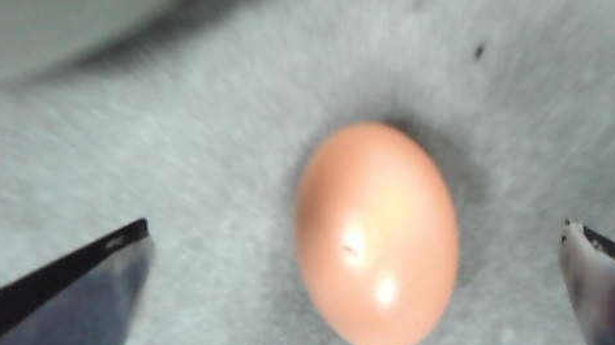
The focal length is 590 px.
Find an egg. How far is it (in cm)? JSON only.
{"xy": [377, 233], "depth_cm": 14.9}
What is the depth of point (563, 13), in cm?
18.6
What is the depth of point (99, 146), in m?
0.187
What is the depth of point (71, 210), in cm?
18.5
